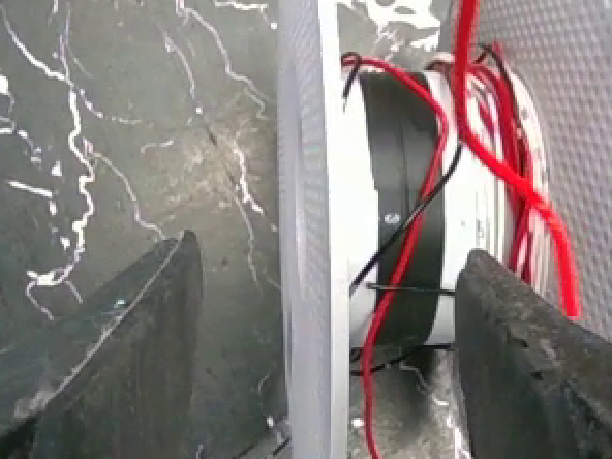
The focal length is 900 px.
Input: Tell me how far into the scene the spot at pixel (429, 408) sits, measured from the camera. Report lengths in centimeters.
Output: Approximately 36.3 cm.
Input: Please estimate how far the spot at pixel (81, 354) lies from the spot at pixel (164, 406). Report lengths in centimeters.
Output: Approximately 3.3 cm.
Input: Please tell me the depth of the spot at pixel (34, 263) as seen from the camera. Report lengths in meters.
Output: Approximately 0.357 m.
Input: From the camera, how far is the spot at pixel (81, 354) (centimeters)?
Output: Approximately 9.8 cm.
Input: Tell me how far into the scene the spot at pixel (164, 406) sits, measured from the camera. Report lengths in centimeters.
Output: Approximately 12.9 cm.
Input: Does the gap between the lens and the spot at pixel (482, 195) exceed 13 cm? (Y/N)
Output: Y.
